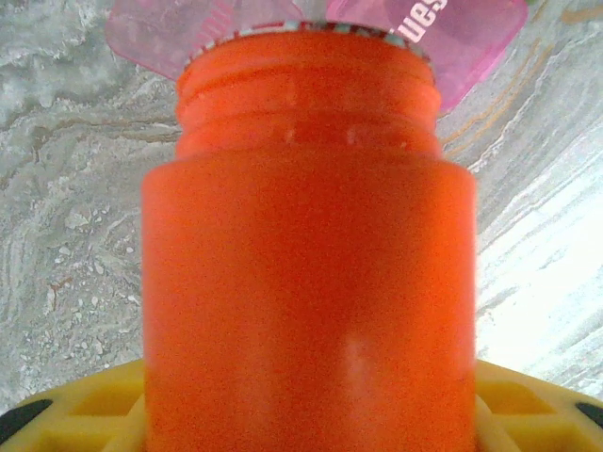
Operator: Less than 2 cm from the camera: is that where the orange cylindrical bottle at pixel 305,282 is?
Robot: nope
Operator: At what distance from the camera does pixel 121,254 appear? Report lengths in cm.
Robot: Around 14.6 cm.
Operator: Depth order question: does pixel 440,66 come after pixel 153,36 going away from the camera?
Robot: nope
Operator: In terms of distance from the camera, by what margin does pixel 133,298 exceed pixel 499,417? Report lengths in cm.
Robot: Looks like 9.0 cm.
